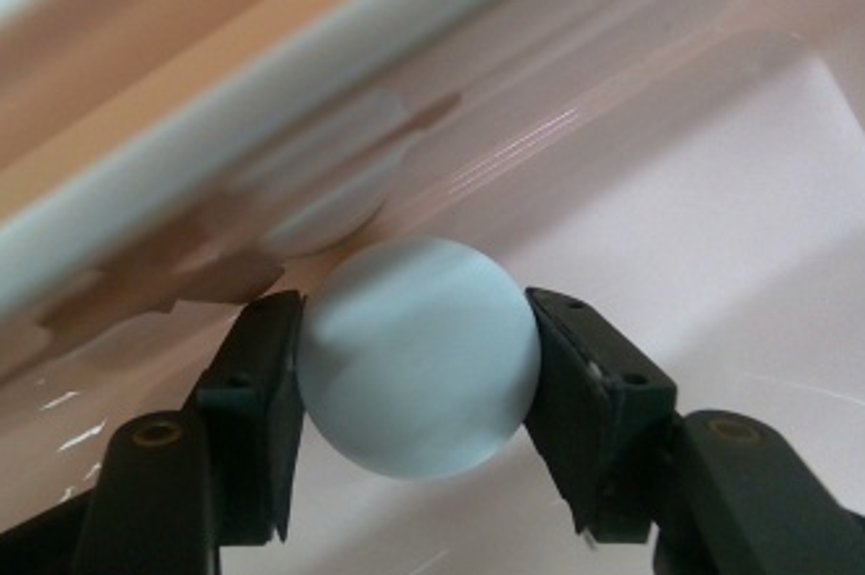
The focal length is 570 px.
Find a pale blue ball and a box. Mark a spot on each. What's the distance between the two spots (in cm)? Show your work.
Pale blue ball: pixel (419, 359), depth ≈ 8.8 cm
Box: pixel (719, 207), depth ≈ 14.0 cm
Gap across the image ≈ 8.7 cm
Depth gap = 14.0 − 8.8 = 5.2 cm
Distance = √(gap across the image² + depth gap²) = √(8.7² + 5.2²) = 10.1 cm
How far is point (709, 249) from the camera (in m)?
0.141
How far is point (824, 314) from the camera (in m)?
0.142
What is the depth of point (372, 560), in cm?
15.1
